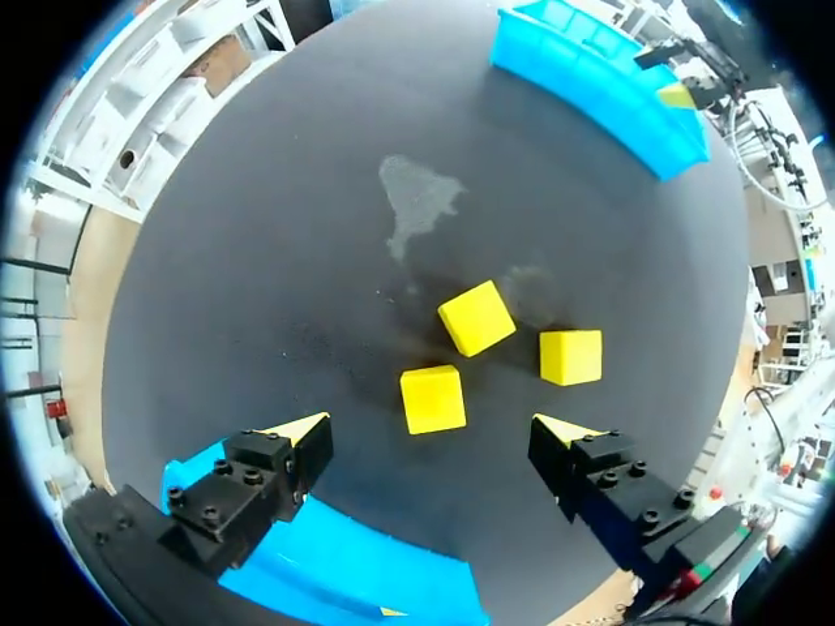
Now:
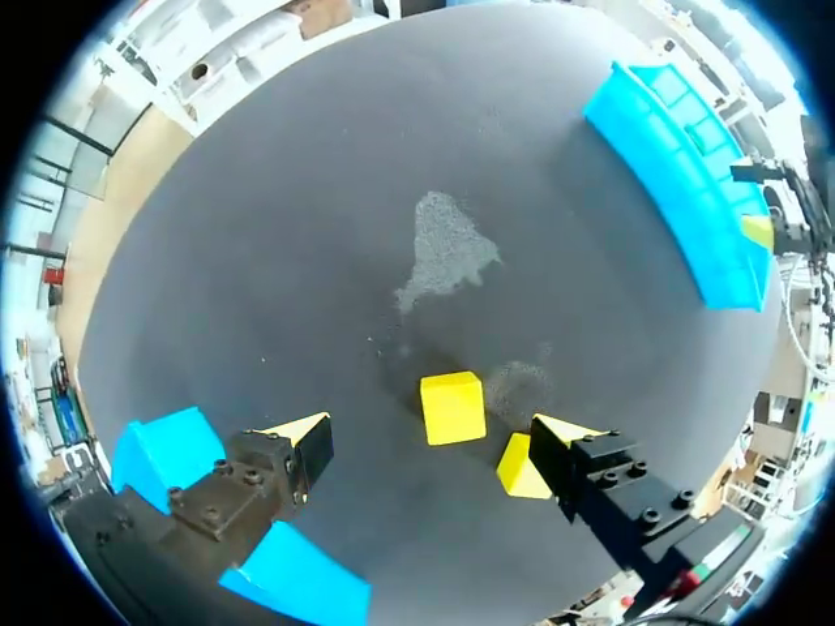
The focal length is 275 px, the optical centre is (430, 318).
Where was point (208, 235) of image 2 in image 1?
[196, 268]
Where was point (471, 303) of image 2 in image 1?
[455, 230]
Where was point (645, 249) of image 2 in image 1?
[585, 147]
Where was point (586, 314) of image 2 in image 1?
[557, 211]
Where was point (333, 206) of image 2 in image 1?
[306, 197]
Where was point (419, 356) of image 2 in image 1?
[426, 290]
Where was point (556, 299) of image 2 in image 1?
[525, 205]
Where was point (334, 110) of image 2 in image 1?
[278, 126]
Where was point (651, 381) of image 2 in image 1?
[642, 254]
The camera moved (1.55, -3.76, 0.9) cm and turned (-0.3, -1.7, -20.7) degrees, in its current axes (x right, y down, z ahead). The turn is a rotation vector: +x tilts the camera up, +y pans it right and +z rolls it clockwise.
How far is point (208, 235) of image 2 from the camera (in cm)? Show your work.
Match in image 1: (196, 268)
Lens distortion: too large to triangulate
Depth by eye ≈ 14.9 cm
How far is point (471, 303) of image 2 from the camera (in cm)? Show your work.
Match in image 1: (455, 230)
Lens distortion: small
With the camera's turn undone = (455, 230) rotated by (0.3, 1.7, 20.7) degrees = (493, 244)
Shift in y = 244 - 303 = -59 px
Pixels from centre = 244 - 318 = -74 px
Depth = (focal length * move down - pixels from centre * move ahead) / shift = (275 * (-3.76) - (-74) * 0.9) / (-59) = (-1034 - (-66.6)) / (-59) = -967.4 / (-59) = 16.4 cm
